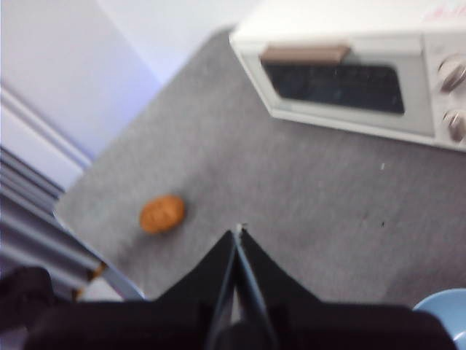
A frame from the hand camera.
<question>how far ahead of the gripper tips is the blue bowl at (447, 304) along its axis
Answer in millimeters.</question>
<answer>134 millimeters</answer>
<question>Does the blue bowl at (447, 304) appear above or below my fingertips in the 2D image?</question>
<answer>below</answer>
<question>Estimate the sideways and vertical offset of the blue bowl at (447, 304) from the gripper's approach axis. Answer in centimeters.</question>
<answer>20.1 centimeters to the right / 15.9 centimeters down</answer>
